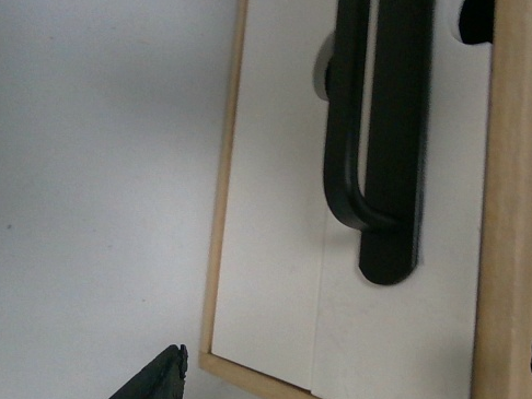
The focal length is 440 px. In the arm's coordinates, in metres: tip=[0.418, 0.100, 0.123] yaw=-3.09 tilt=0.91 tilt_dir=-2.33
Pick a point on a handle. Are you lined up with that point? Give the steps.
Handle: pixel (391, 148)
Where the gripper would land if it went straight down: (78, 298)
Offset right in the image ≈ 0.058 m
Offset up in the image ≈ 0.065 m
Image right, in the arm's axes = (cos(yaw), sin(yaw)) = (cos(-3.09), sin(-3.09)) = (-0.999, -0.052)
Image up, in the arm's axes = (-sin(yaw), cos(yaw)) = (0.052, -0.999)
Move = offset right · image right + offset up · image up = 0.058 · (-0.999, -0.052) + 0.065 · (0.052, -0.999) = (-0.055, -0.068) m
Target = tip + move = (0.418, 0.100) + (-0.055, -0.068) = (0.363, 0.032) m
Distance to move = √((-0.055)² + (-0.068)²) = 0.087 m
Lined up (within 0.02 m)? 0.087 ≥ 0.02, so no
